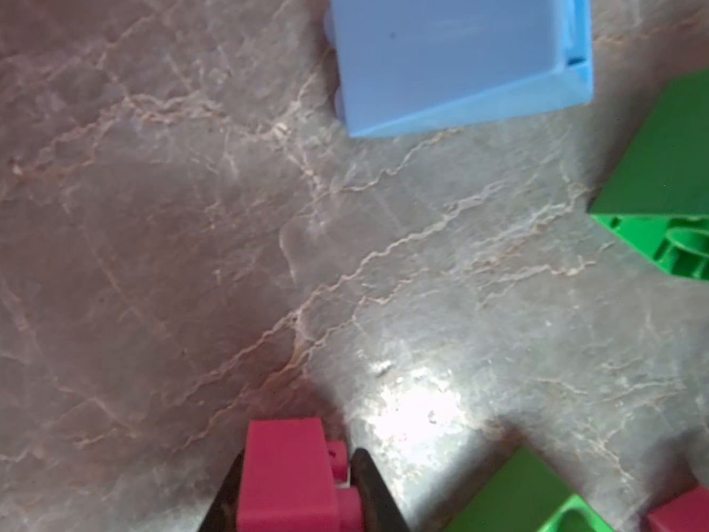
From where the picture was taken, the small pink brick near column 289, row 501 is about 0.068 m away.
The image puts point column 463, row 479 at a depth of 0.110 m.
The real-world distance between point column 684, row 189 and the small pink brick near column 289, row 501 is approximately 0.101 m.
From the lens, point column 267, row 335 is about 0.092 m away.
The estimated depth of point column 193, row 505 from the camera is 0.094 m.
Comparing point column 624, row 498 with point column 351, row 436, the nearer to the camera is point column 351, row 436.
